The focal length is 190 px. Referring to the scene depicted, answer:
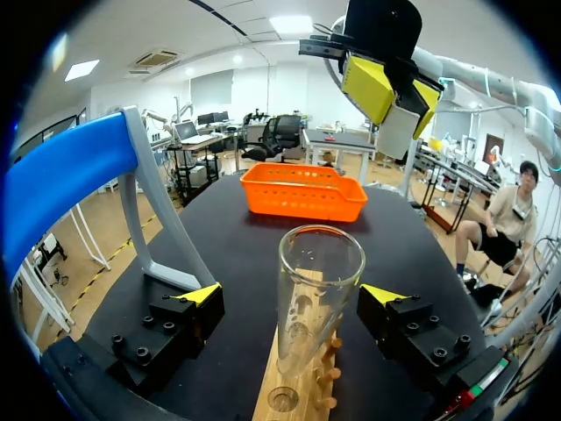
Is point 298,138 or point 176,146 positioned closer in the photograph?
point 176,146

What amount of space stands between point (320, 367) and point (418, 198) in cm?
318.3

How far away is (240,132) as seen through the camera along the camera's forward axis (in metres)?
2.259

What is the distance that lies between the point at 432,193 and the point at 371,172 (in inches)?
61.19

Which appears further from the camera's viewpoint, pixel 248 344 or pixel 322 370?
pixel 248 344

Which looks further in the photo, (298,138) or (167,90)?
(167,90)

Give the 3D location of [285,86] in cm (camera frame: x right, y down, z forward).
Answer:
(-11.1, -357.2, 407.3)

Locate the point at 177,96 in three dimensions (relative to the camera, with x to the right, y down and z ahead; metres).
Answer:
(-1.738, -1.916, 2.021)

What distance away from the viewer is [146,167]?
148mm

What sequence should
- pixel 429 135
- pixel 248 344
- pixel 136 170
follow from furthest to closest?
pixel 429 135 → pixel 248 344 → pixel 136 170

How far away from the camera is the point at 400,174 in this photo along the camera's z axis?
3562mm

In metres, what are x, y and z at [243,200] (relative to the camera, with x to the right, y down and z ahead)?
(-0.130, -0.053, 0.512)

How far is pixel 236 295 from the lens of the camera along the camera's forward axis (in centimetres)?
25.6

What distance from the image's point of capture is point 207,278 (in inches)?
9.29

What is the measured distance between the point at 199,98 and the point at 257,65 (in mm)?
2134

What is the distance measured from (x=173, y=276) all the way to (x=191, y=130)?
7.294 feet

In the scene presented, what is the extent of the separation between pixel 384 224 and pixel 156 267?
51.7cm

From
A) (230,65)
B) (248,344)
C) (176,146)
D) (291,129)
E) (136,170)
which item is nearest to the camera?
(136,170)

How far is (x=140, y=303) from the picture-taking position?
0.208 meters

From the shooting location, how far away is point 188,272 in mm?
283

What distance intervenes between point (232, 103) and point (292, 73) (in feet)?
6.460

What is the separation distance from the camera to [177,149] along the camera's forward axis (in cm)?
153.3

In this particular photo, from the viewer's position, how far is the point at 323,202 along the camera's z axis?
407 millimetres
